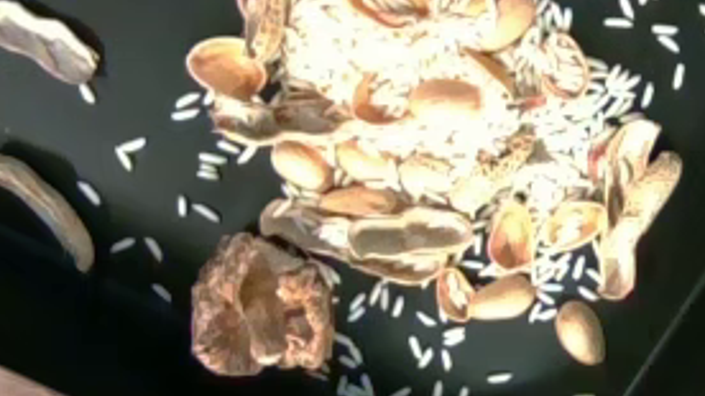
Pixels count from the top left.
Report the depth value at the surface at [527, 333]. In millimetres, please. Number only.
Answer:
228
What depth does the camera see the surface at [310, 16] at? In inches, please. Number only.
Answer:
8.2
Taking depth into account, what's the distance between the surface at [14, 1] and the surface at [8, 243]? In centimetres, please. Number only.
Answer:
6.3
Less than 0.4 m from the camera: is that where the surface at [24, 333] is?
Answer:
Yes.
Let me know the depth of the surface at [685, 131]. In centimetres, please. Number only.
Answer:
20.9
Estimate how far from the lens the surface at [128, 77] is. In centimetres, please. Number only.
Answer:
22.6
